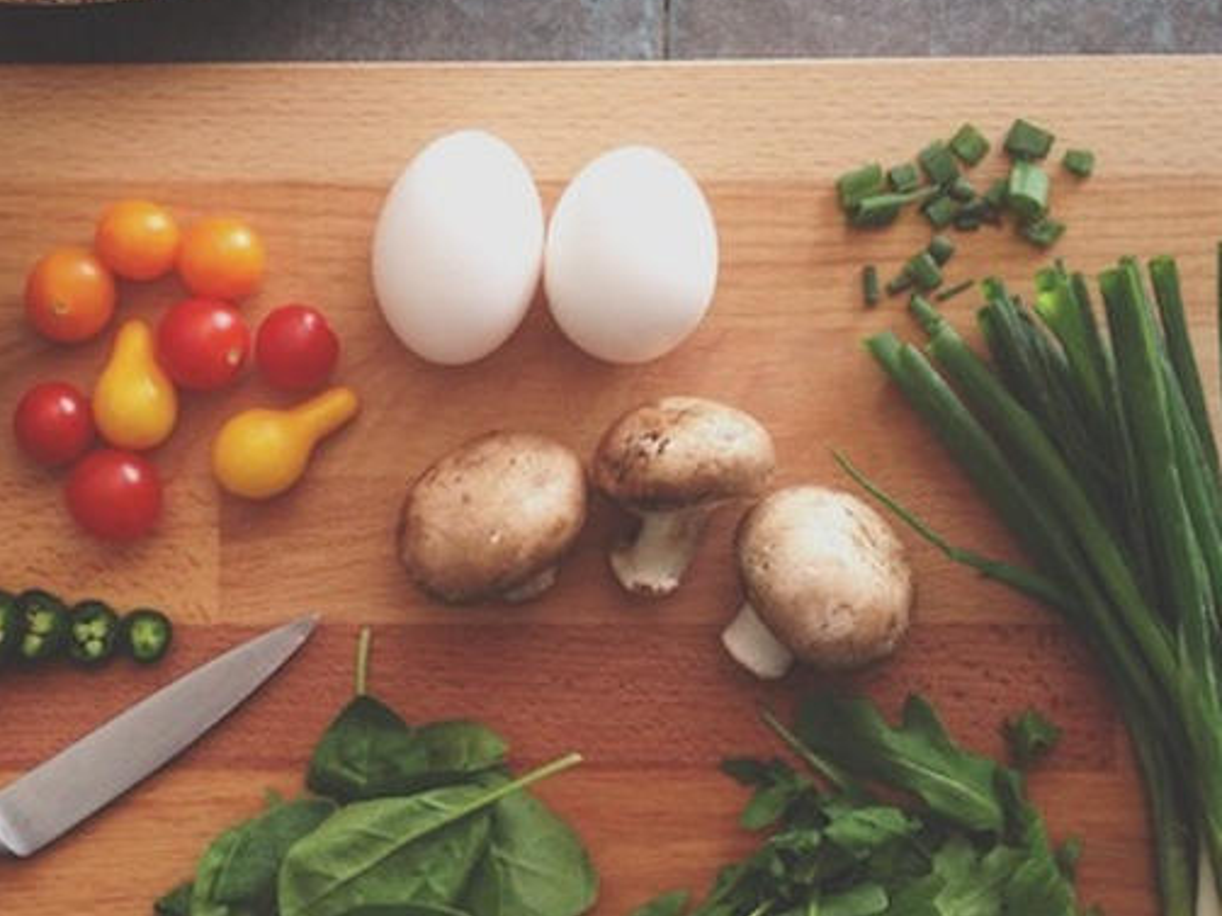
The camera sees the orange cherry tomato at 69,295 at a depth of 706 millimeters.
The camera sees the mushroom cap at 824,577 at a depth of 682 millimeters.
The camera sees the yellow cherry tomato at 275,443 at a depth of 706 millimeters.
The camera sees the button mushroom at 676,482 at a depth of 682 millimeters.
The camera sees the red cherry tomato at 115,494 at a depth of 706 millimeters.
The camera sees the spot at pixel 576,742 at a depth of 720 millimeters.
